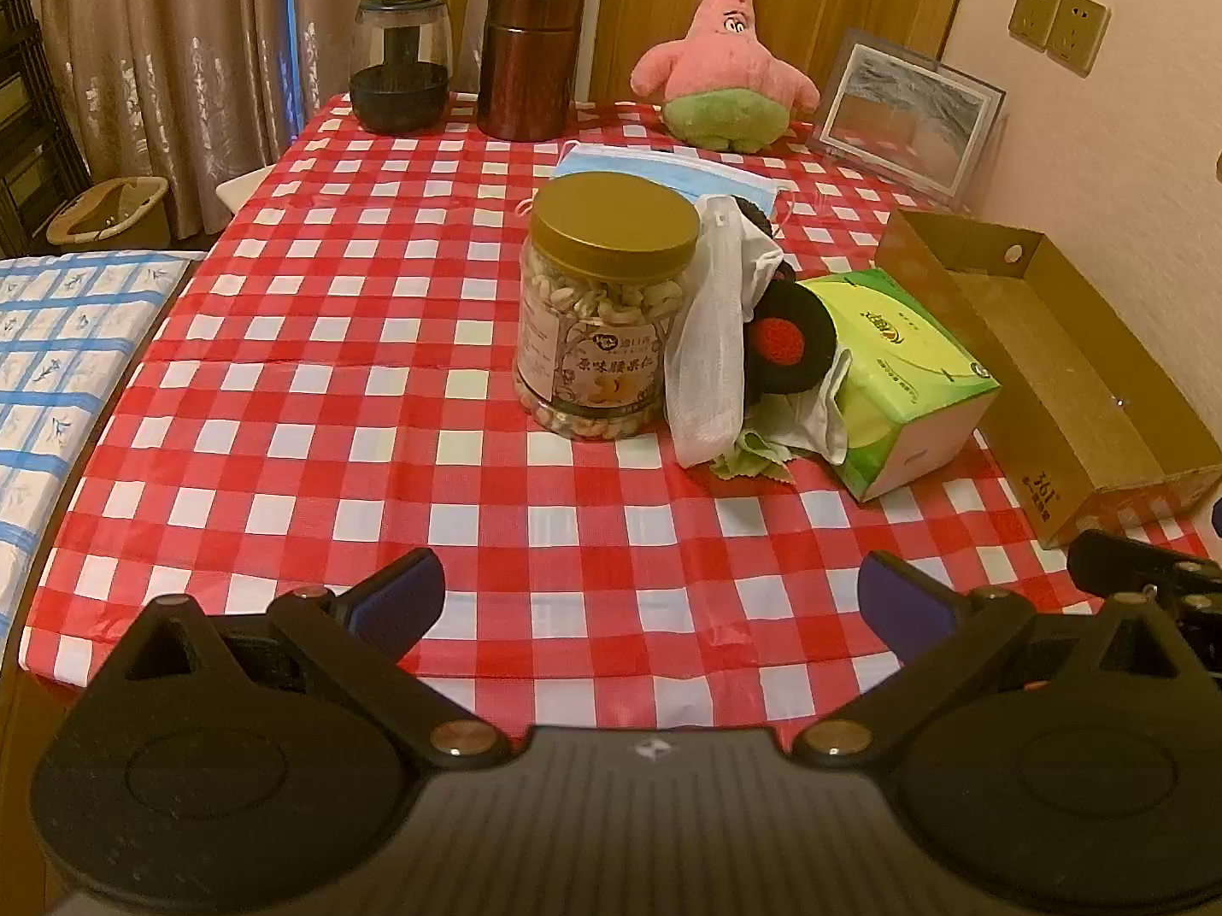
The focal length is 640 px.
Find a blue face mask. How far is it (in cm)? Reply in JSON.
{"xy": [694, 177], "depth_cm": 46.3}
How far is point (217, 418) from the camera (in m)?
0.34
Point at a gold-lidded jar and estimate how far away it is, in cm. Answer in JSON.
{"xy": [608, 250], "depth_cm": 30.3}
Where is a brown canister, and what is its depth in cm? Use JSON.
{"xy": [532, 22], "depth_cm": 58.9}
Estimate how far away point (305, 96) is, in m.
1.42
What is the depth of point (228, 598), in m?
0.26
